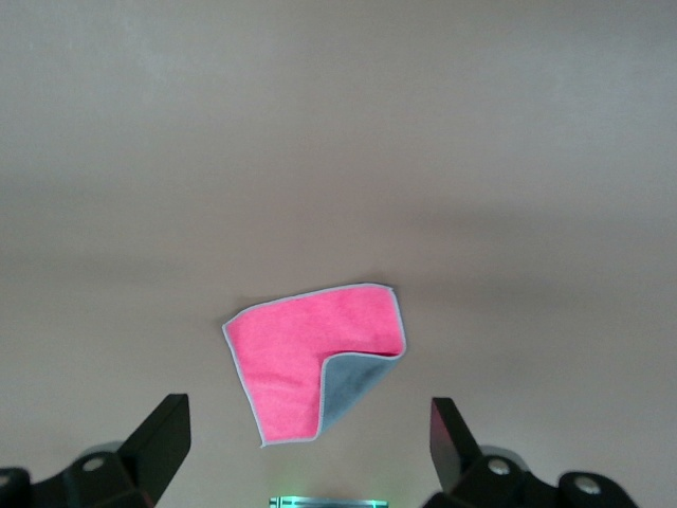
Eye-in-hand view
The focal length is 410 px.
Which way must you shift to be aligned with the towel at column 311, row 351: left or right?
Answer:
Left
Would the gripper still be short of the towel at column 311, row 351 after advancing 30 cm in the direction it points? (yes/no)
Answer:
Yes
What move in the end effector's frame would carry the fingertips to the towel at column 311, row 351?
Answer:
Left 2.7 cm; down 12.3 cm; forward 40.3 cm
